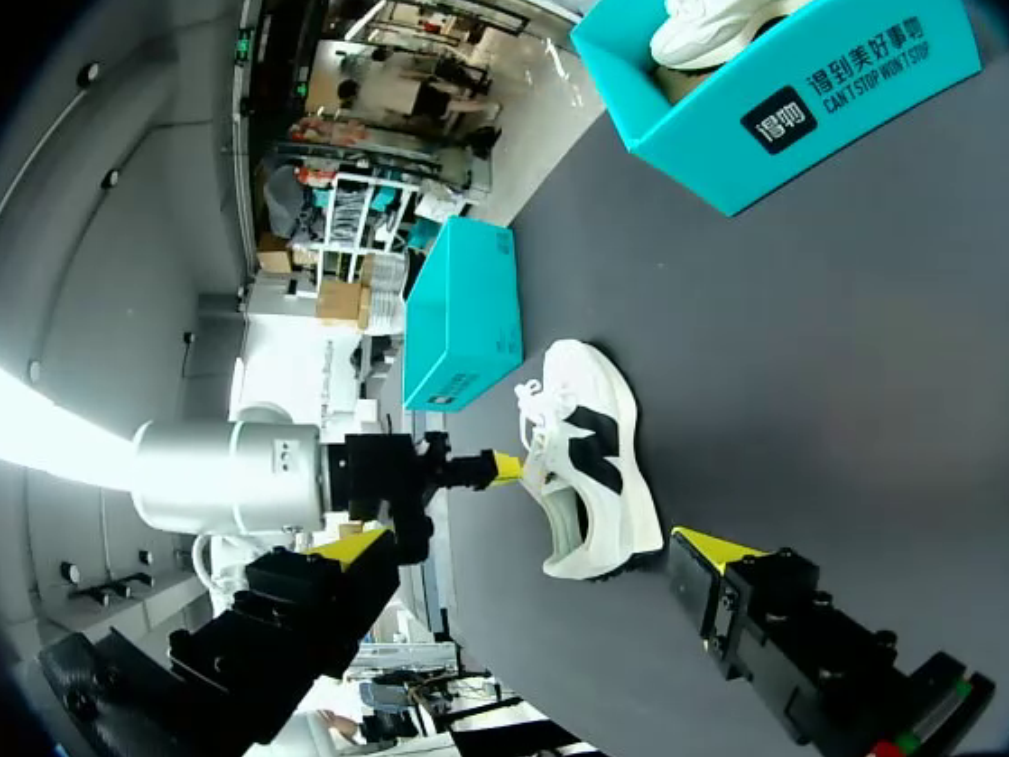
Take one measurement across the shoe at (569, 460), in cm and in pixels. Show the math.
Actual size ~ 12.2 cm
Opposite edges: (523, 470), (635, 447)
Size in pixels = sqrt((635 - 523)**2 + (470 - 447)**2) = 114 px
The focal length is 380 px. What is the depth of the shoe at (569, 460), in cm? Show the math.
Depth = focal length * actual size / size in pixels = 380 * 12.2 / 114 = 40.7 cm
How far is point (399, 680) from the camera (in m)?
1.939
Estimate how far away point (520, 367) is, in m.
0.667
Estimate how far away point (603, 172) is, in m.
0.485
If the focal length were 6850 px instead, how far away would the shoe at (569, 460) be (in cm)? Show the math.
Depth = focal length * actual size / size in pixels = 6850 * 12.2 / 114 = 733.1 cm
